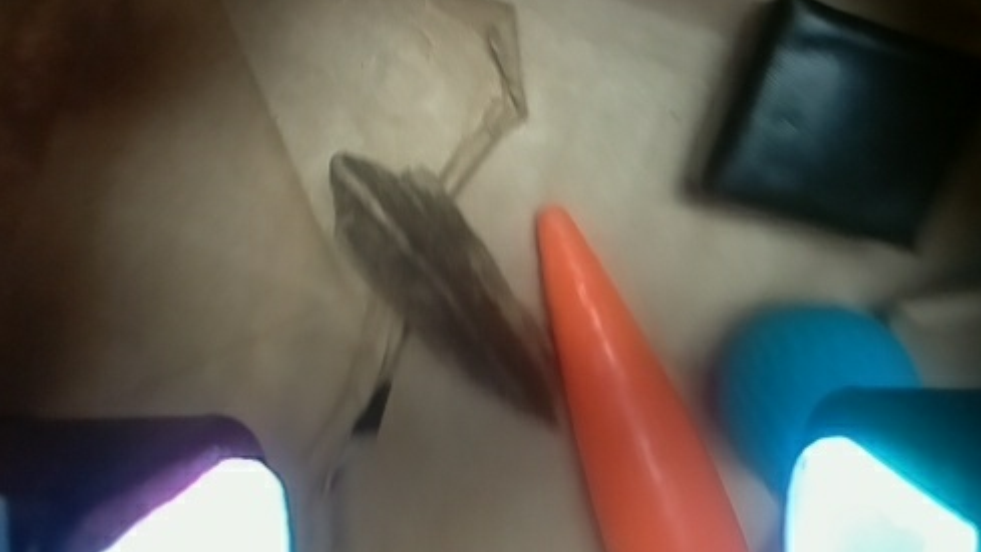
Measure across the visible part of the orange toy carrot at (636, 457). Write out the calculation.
Real span ≈ 2.8 cm
Edges: (582, 476), (703, 435)
Span in the image = sqrt((703 - 582)^2 + (476 - 435)^2) = 128 px
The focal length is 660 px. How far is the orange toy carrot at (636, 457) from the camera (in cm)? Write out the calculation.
Depth = focal length * real span / span in the image = 660 * 2.8 / 128 = 14.4 cm
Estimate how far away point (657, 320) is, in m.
0.15
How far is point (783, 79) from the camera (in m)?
0.13
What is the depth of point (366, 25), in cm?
15.2
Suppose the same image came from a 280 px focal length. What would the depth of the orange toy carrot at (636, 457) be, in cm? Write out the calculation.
Depth = focal length * real span / span in the image = 280 * 2.8 / 128 = 6.1 cm
